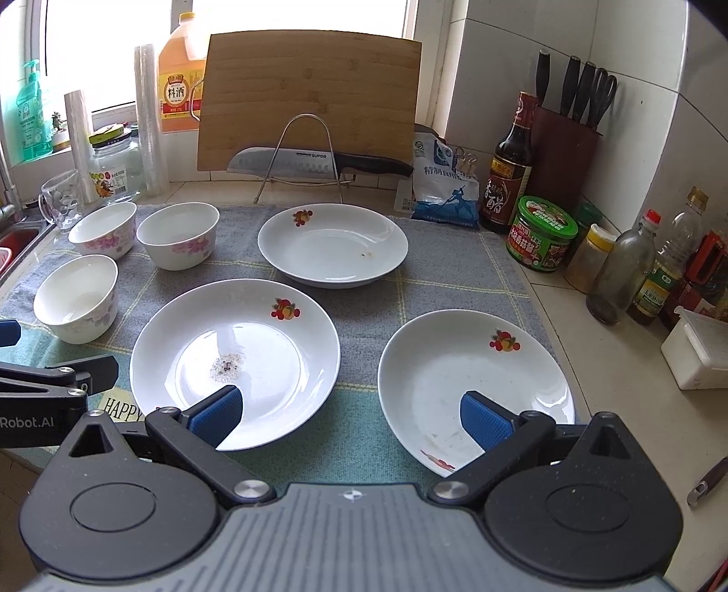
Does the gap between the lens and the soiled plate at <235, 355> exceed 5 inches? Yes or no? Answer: yes
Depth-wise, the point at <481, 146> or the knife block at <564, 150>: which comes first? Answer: knife block at <564, 150>
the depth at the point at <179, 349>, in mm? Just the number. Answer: 284
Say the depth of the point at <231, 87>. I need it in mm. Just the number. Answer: 440
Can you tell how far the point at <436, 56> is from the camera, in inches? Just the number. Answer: 20.1
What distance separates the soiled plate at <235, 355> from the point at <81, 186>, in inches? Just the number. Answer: 21.1
